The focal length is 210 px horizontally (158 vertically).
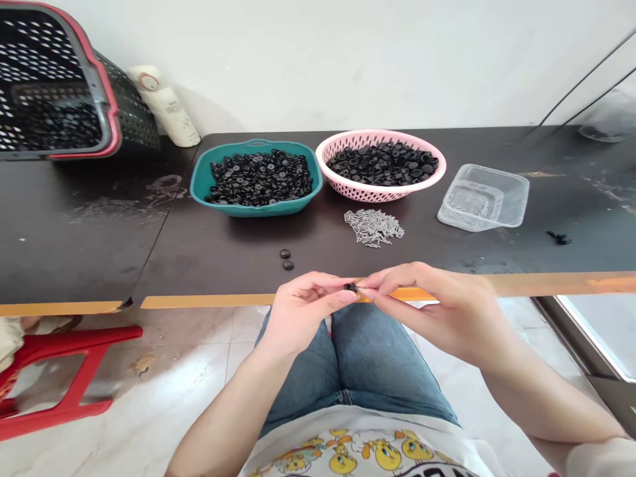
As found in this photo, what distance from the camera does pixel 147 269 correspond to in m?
0.32

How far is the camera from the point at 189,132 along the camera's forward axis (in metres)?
0.49

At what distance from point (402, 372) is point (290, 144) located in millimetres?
595

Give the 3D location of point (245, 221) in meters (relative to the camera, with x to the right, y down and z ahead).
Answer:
(-0.147, -0.045, 0.408)

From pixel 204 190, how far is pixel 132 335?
3.593ft

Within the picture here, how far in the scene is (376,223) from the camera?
15.41 inches

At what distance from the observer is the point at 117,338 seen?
0.83m

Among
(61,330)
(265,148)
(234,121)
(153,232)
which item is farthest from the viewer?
(61,330)

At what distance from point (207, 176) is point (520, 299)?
163.2 cm

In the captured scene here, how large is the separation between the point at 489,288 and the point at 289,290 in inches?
6.39

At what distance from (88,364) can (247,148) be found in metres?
1.11

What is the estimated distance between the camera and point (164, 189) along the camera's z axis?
1.398ft

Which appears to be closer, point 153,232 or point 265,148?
point 153,232

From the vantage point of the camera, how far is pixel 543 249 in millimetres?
395

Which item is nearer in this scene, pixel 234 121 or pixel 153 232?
pixel 153 232

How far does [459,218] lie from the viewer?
41.1 centimetres

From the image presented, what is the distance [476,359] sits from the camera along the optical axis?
6.03 inches

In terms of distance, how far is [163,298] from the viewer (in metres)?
0.30

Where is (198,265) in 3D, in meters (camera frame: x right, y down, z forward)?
(-0.199, 0.060, 0.332)

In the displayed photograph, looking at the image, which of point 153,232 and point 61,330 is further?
point 61,330

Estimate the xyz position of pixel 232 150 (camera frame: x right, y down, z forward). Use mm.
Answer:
(-171, -230, 403)

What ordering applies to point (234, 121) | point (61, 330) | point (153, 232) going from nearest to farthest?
point (153, 232) < point (234, 121) < point (61, 330)

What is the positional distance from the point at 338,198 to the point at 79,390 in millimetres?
1167
